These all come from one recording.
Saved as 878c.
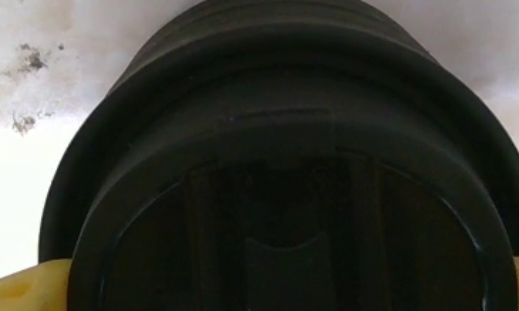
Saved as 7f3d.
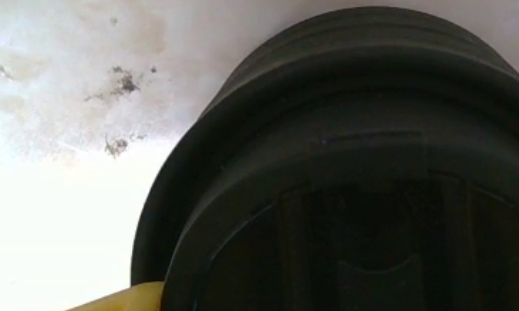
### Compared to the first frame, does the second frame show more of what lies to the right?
no

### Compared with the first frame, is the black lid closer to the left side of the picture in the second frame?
no

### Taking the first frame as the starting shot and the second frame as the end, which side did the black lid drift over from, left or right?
left

